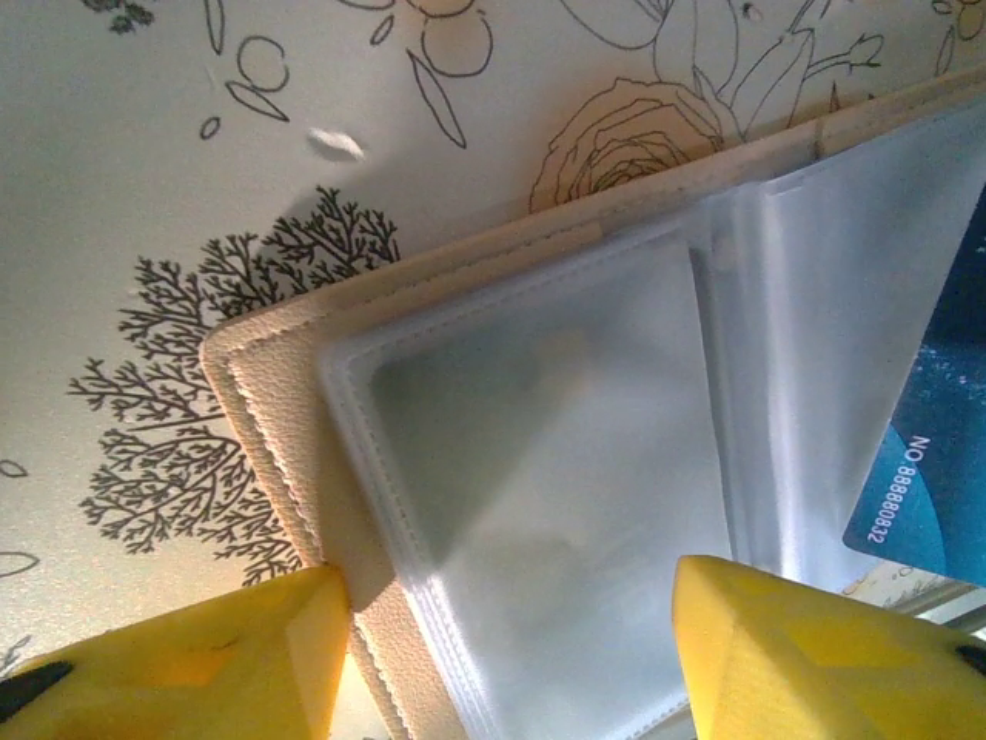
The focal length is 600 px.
Q: How would you describe where the tan card holder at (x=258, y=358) is, relative to the fingers, on all three gripper axes?
A: 3.3cm left, then 3.9cm up, then 0.2cm forward.
Q: How far is the blue credit card from the end of the gripper fingers?
A: 8.2cm.
